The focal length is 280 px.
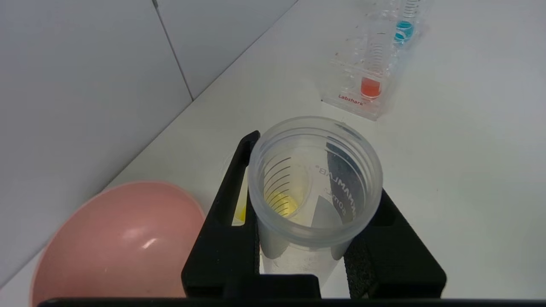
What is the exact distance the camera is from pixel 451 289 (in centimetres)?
27.6

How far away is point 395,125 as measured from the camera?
39.3 centimetres

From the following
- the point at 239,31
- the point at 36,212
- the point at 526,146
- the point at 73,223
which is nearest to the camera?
the point at 73,223

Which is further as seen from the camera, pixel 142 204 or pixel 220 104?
pixel 220 104

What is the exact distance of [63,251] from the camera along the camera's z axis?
255mm

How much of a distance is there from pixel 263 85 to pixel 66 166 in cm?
29.0

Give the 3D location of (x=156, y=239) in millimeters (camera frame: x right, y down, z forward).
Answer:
(-129, 99, 309)

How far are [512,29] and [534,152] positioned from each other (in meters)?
0.276

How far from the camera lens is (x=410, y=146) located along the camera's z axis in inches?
14.70

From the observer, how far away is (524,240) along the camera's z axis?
29.6 centimetres

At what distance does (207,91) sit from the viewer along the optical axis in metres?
0.451

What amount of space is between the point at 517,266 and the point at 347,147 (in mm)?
320

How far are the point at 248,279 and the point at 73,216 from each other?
0.269 meters

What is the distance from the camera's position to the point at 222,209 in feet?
0.277

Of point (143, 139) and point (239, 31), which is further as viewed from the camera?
point (239, 31)

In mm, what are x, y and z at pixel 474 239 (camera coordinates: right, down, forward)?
(226, 97, 301)

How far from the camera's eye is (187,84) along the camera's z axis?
0.414m
